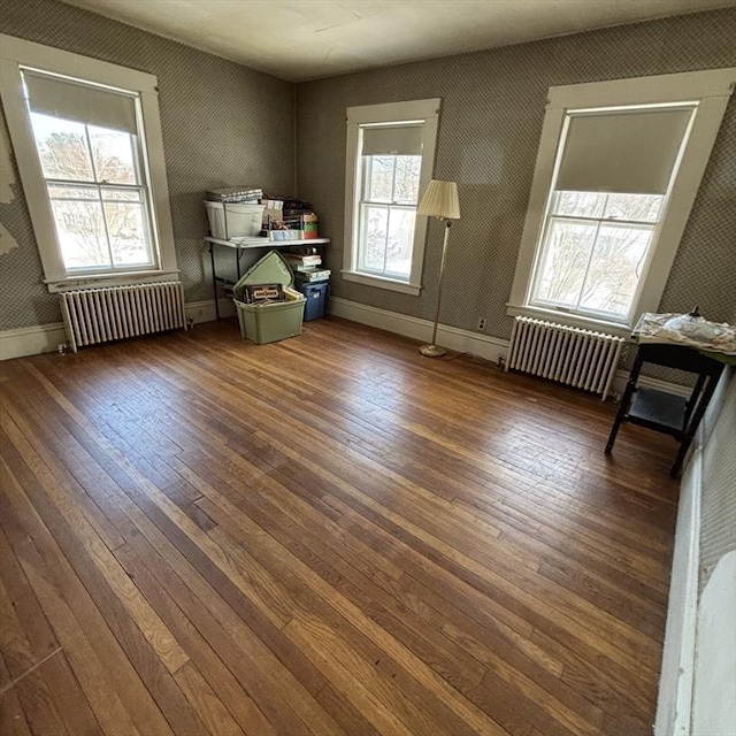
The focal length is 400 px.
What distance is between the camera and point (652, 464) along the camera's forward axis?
2.40 m

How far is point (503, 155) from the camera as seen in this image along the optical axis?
3.36 meters

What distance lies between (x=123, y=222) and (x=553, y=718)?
14.6 feet

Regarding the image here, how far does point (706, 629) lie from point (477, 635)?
0.66 m

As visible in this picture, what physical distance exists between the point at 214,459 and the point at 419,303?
275cm

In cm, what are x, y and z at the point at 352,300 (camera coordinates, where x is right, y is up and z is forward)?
(-19, 82, 481)

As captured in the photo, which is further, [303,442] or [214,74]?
[214,74]

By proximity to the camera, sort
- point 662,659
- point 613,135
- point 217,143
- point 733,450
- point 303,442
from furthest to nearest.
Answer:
point 217,143, point 613,135, point 303,442, point 733,450, point 662,659

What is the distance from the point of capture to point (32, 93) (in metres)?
2.95

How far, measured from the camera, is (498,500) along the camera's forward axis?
6.65 feet

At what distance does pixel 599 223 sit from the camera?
10.2 feet

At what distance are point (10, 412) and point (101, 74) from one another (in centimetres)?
272

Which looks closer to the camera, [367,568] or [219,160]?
[367,568]

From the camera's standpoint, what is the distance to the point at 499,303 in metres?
3.69

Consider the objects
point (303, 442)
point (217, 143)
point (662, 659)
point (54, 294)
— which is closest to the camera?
point (662, 659)

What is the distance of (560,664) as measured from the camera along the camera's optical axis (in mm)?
1307

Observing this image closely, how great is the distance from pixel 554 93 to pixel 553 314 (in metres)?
1.67

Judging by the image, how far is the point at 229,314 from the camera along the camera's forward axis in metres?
4.70

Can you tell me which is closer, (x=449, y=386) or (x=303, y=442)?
(x=303, y=442)

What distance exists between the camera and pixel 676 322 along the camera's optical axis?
2.21 meters

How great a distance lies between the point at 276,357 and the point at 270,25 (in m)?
2.60

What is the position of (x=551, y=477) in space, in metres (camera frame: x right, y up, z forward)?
(1.03, -0.62, 2.22)

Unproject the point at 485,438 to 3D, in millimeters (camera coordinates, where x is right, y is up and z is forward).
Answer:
(764, -458, 2566)
